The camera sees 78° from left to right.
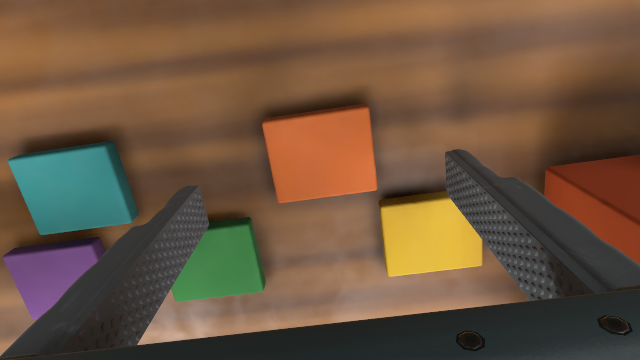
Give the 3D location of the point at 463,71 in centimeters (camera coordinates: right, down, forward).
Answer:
(7.9, -6.0, 21.7)

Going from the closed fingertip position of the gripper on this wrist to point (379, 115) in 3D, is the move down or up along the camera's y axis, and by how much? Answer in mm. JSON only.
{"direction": "up", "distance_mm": 42}

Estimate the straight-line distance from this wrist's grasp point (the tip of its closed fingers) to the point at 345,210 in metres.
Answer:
0.04

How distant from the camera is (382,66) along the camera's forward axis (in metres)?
0.22

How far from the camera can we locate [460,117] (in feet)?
0.74

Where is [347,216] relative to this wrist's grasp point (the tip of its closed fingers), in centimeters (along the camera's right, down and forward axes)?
(1.6, 1.8, 4.0)

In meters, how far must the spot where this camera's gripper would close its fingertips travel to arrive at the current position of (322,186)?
0.02

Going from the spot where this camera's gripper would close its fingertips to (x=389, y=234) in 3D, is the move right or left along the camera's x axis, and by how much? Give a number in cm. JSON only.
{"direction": "right", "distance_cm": 4.1}

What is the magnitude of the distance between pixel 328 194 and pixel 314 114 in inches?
1.87

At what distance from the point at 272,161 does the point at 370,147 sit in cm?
5.6

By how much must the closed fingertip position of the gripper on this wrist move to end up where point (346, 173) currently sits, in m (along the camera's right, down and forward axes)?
(0.014, -0.009, 0.017)

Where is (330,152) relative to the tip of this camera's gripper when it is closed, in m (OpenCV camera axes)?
(0.004, -0.020, 0.013)

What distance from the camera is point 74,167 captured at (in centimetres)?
22.7

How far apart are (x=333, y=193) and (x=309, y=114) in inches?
1.89

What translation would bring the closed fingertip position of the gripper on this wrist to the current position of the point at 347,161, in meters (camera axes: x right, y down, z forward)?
(0.014, -0.015, 0.015)

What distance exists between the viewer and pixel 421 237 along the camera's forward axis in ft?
0.78

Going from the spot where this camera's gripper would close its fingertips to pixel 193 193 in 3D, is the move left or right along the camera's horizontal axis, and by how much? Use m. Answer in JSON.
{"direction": "left", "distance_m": 0.066}

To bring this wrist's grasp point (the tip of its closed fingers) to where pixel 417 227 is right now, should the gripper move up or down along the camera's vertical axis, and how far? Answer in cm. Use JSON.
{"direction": "down", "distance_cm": 2.4}

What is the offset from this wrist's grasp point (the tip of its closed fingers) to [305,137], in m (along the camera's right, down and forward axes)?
(-0.010, -0.029, 0.011)

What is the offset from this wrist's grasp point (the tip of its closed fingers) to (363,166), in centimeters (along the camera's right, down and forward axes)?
(2.3, -1.3, 1.6)
